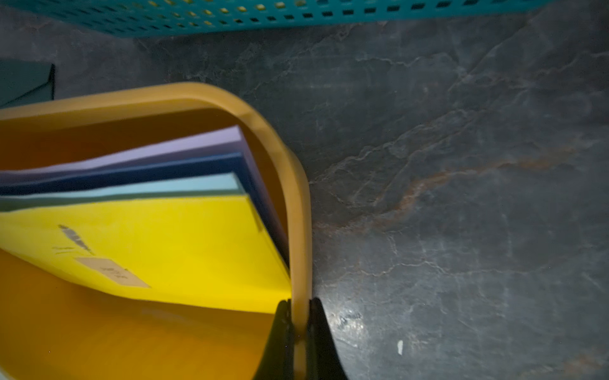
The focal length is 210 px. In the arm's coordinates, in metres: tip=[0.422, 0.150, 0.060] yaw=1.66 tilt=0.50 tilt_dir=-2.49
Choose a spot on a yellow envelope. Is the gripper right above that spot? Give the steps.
Yellow envelope: pixel (181, 237)
Spot straight below the gripper: (321, 266)
Offset right in the image: about -0.051 m
Offset up in the image: about 0.031 m
Image right, in the arm's axes = (cos(yaw), sin(yaw)) = (cos(1.66), sin(1.66)) = (-0.089, 0.996)
Image up, in the arm's axes = (-sin(yaw), cos(yaw)) = (-0.996, -0.089)
Move = offset right * image right + offset up * image up = -0.051 * (-0.089, 0.996) + 0.031 * (-0.996, -0.089) = (-0.026, -0.054) m
Target = tip + move = (0.422, 0.150) + (-0.026, -0.054) = (0.396, 0.096) m
Length of the move = sqrt((-0.026)^2 + (-0.054)^2) = 0.060 m
Lined up (within 0.02 m)? 0.060 >= 0.02, so no
